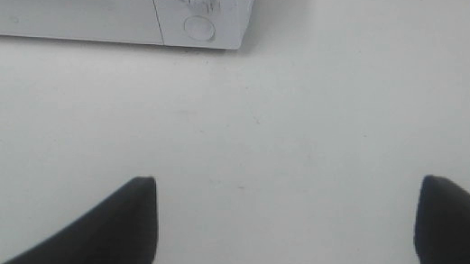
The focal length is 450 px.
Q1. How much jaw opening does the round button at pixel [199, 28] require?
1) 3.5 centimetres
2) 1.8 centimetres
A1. 1) 3.5 centimetres

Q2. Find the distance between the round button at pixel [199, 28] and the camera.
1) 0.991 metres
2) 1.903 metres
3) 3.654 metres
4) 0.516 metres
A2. 4) 0.516 metres

